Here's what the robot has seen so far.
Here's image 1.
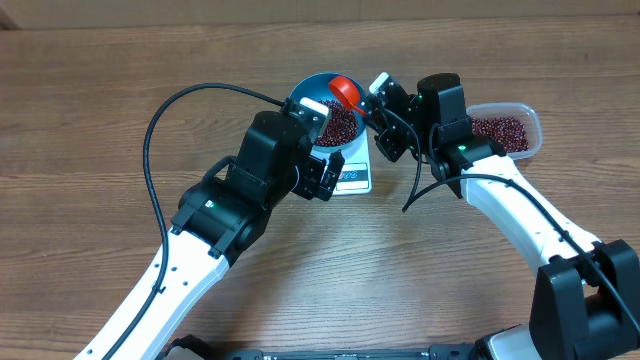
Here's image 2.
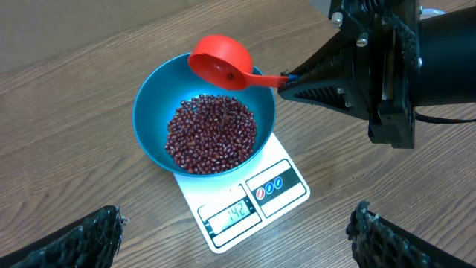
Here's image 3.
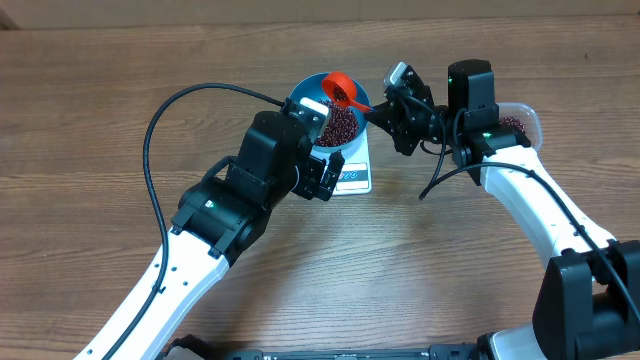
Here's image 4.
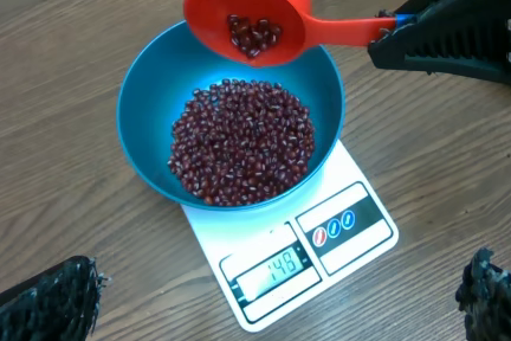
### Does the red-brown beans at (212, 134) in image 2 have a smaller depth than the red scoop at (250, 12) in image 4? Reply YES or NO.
NO.

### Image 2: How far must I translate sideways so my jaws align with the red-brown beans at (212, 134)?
3.5 cm to the left.

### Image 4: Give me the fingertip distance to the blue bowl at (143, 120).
24.4 cm.

